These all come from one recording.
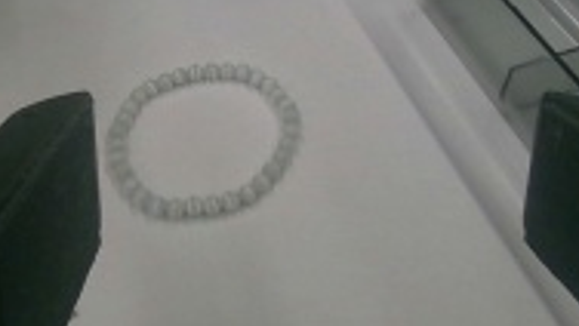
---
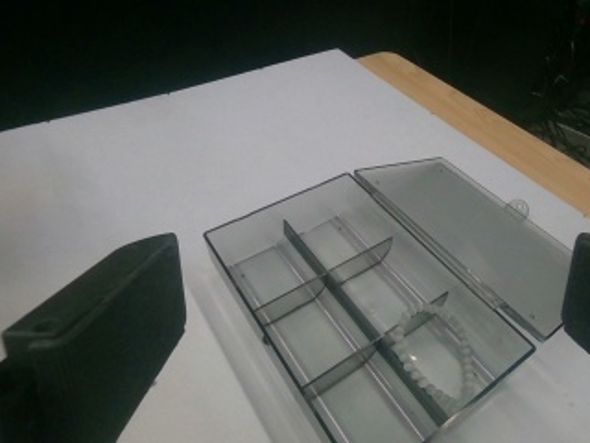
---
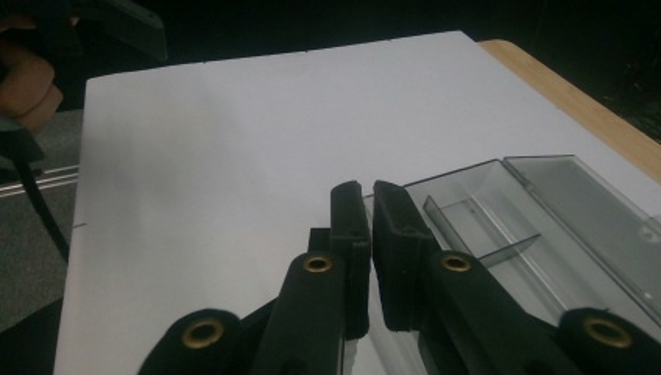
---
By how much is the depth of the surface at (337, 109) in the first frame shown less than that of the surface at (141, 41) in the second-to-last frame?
14.8 inches
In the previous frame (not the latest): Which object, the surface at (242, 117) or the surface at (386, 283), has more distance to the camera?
The surface at (242, 117)
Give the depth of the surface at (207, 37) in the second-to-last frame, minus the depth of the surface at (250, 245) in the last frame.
16.4 inches
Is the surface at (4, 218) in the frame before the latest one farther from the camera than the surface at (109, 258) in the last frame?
Yes
